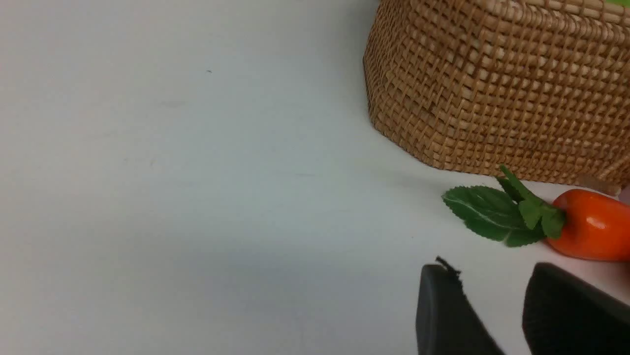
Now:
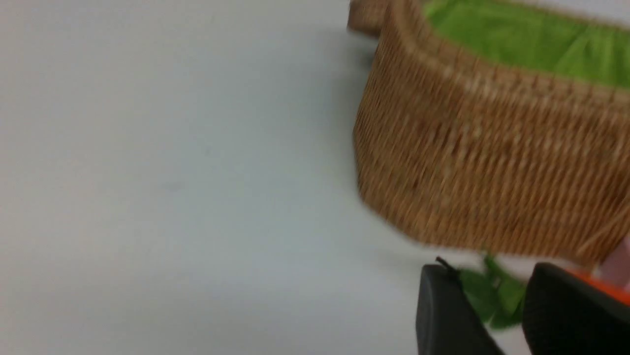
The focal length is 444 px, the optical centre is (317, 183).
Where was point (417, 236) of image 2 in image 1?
[431, 161]
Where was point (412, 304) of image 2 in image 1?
[422, 229]
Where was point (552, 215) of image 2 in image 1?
[573, 141]
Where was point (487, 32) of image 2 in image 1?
out of view
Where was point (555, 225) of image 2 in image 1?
[576, 152]
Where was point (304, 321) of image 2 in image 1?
[314, 243]
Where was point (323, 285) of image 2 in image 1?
[333, 209]
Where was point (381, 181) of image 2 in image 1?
[396, 105]
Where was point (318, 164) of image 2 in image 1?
[330, 88]
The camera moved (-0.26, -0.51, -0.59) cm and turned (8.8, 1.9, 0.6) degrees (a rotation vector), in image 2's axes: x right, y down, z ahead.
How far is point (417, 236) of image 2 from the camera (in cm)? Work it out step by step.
Match in image 1: (431, 161)
Lens distortion: small
With the camera's turn undone = (431, 161) rotated by (-8.8, -1.9, -0.6) degrees = (416, 228)
Disparity in y = 228 - 236 = -8 px, too small to triangulate
Estimated depth: about 30.9 cm
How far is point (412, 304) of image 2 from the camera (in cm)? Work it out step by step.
Match in image 1: (422, 229)
Lens distortion: small
With the camera's turn undone = (422, 229) rotated by (-8.8, -1.9, -0.6) degrees = (410, 298)
Disparity in y = 298 - 304 = -6 px, too small to triangulate
Estimated depth: about 28.1 cm
